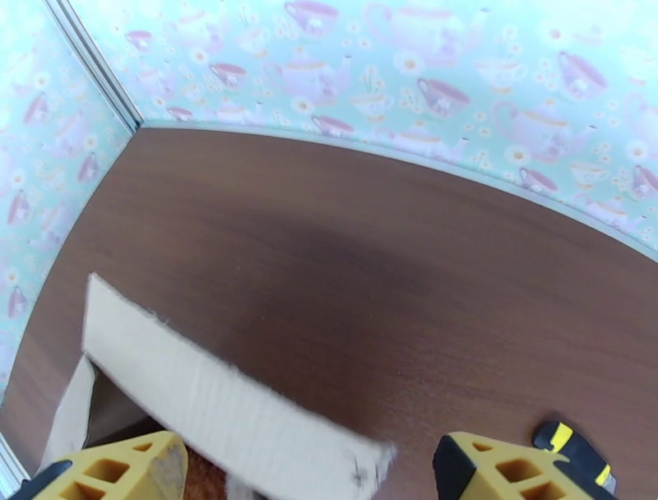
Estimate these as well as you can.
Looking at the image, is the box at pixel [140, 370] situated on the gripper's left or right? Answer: Left
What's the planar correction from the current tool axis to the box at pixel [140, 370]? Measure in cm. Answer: Left by 11.4 cm / down by 5.7 cm
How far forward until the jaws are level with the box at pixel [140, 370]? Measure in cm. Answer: Around 8.6 cm
